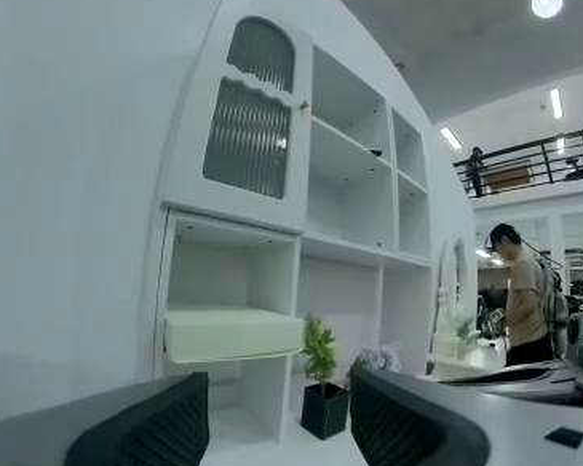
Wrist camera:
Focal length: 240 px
Does pixel (451, 126) sit beyond the 300 in mark from the camera? Answer in JSON.
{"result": false}

Does pixel (443, 305) sit beyond the 30 in mark from the camera? Answer in JSON.
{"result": true}

Does pixel (377, 96) sit beyond the 20 in mark from the camera? Answer in JSON.
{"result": true}

Does pixel (333, 423) sit beyond the 40 in mark from the camera? Answer in JSON.
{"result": false}

Does pixel (481, 157) sit beyond the 300 in mark from the camera? Answer in JSON.
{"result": false}

Does pixel (430, 243) sit beyond the 80 in mark from the camera? Answer in JSON.
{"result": false}

